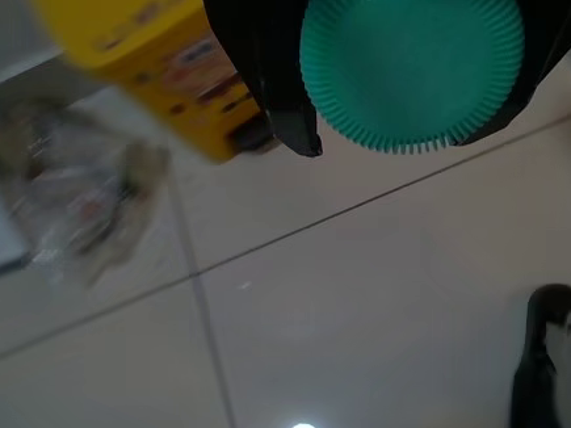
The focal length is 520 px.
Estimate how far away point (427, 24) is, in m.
0.065
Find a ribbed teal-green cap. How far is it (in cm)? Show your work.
Pixel: (412, 30)
Opposite edges: (302, 34), (523, 34)
Span in the image = 523 − 302 = 221 px
Actual span ≈ 2.8 cm
Depth = focal length × actual span ÷ span in the image = 520 × 2.8 ÷ 221 = 6.6 cm
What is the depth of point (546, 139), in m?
0.607
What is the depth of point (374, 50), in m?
0.067
